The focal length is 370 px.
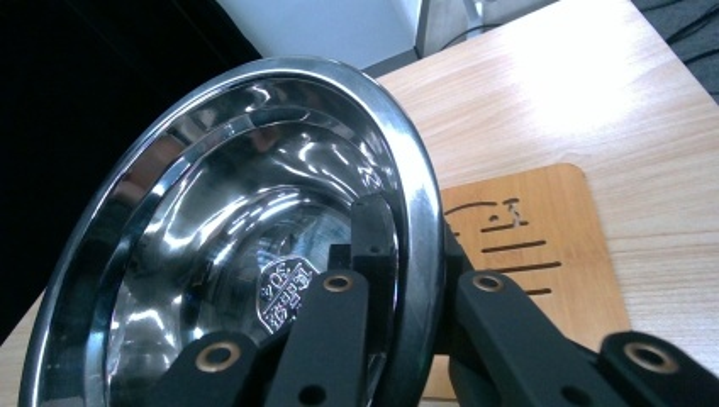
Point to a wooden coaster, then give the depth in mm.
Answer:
[545,246], 207 mm

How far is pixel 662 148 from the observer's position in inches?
8.26

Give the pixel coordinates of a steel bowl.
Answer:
[256, 223]

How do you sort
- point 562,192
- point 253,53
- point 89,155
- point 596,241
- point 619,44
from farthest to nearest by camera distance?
point 253,53, point 89,155, point 619,44, point 562,192, point 596,241

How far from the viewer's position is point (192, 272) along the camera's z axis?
0.167 meters

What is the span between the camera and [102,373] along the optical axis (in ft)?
0.437

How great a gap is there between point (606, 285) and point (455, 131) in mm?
172

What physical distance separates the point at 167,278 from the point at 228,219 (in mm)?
37

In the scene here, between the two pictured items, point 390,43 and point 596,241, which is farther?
point 390,43

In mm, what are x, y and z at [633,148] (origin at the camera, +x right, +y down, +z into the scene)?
(165, -33, 219)

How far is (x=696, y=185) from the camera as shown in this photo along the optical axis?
189 mm

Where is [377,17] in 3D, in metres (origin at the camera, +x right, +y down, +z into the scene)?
(0.090, -0.901, 1.786)

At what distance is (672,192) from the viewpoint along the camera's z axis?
0.192 m

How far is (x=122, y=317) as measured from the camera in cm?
15.3

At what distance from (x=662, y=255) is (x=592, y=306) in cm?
4.2

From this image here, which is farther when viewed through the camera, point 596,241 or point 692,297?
point 596,241

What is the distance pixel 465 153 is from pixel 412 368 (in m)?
0.243

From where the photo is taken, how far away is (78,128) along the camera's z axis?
1.109 m

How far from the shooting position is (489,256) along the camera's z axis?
0.718 feet
